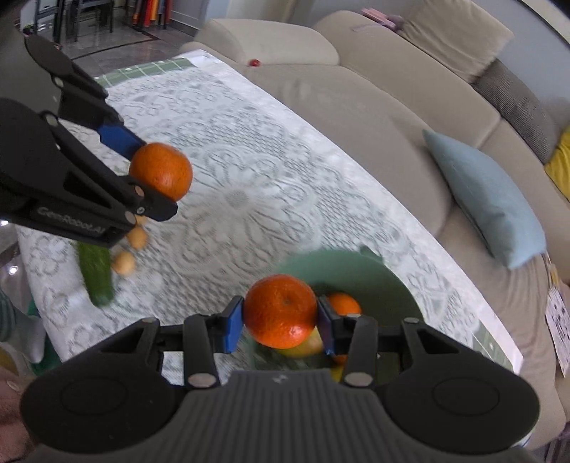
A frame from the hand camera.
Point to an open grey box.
Not in this picture.
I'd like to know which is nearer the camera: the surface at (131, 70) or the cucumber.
cucumber
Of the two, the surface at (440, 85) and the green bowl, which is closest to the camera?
green bowl
